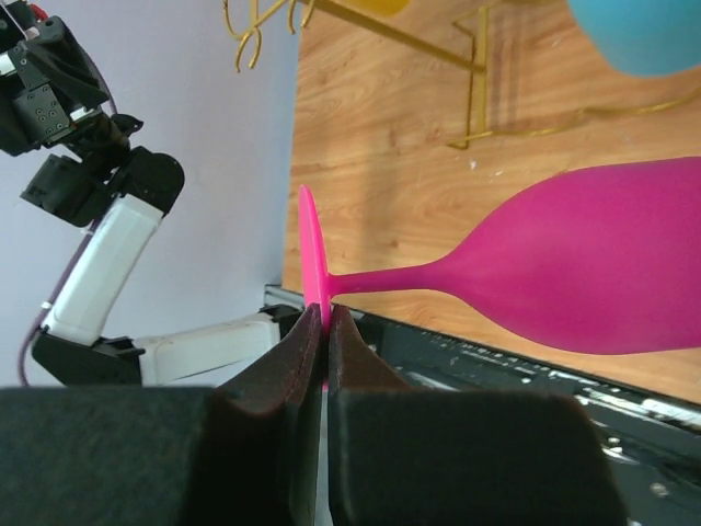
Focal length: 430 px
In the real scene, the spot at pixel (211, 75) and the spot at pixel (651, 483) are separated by 94.7 cm, point to point.
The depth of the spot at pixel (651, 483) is 38.2 cm.
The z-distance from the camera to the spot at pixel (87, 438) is 3.2 cm.
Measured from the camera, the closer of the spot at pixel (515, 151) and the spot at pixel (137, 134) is the spot at pixel (515, 151).
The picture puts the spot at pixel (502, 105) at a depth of 51.8 cm.
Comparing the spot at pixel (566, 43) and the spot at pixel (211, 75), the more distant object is the spot at pixel (211, 75).
